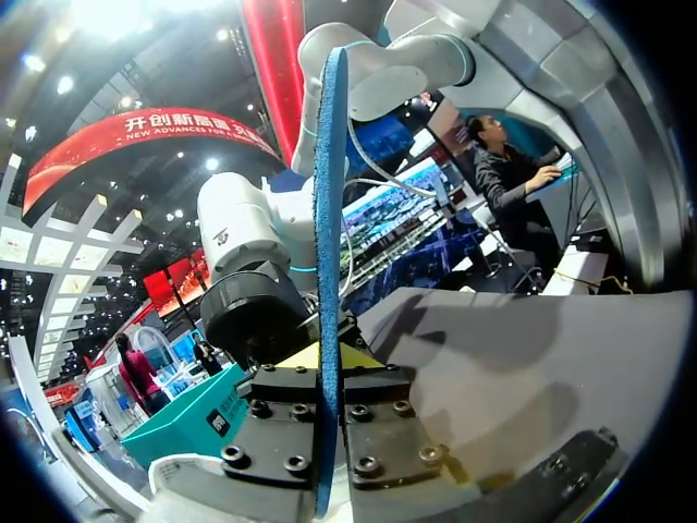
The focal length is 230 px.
Find out if the blue-edged insole at (329, 196) is farther than 4.4 cm from the camera
(Y/N)

Y

Which object lies further away from the lens, the spot at pixel (403, 290) or the spot at pixel (463, 240)?

the spot at pixel (463, 240)

Depth reading at the spot at pixel (466, 308)?

39 cm

